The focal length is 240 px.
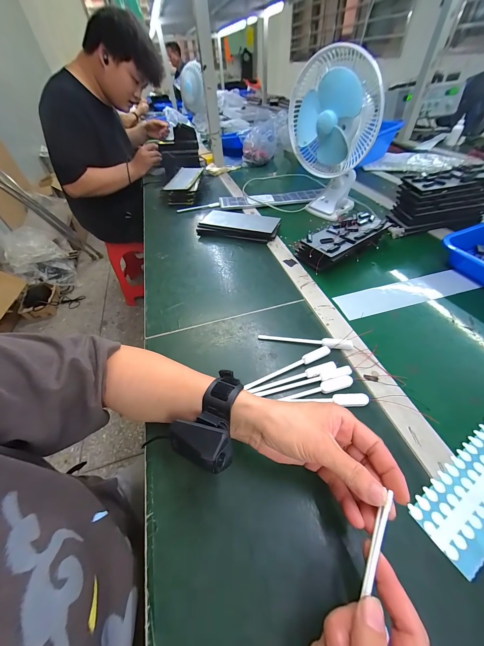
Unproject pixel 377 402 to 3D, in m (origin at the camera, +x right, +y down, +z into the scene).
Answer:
(0.178, 0.104, 0.308)

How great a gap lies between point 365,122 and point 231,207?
370 mm

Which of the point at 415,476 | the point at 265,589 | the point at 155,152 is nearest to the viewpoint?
the point at 265,589

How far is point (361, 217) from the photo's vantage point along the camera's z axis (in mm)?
531

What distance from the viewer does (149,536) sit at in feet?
0.771

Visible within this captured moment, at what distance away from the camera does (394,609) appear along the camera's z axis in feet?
0.525

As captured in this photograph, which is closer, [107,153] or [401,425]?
[401,425]

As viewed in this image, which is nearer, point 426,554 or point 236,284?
point 426,554

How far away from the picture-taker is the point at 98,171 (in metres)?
0.917

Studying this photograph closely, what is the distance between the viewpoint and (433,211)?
533 mm

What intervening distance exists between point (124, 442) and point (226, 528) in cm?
93.7

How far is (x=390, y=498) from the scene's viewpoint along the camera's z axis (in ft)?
0.617

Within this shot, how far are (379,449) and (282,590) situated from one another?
149mm

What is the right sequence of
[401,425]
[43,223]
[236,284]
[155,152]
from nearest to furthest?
[401,425], [236,284], [155,152], [43,223]

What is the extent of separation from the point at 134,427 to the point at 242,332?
0.892 m

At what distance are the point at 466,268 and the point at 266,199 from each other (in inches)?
20.65

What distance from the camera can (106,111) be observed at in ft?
3.053

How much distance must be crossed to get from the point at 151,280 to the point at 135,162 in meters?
0.745

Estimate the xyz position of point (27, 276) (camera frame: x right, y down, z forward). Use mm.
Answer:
(-1375, -298, 1504)

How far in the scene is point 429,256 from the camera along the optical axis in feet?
1.643

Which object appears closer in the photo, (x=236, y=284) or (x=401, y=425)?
(x=401, y=425)

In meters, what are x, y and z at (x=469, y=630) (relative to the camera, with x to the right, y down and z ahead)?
(0.179, 0.242, 0.185)

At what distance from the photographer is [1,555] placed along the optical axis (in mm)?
159
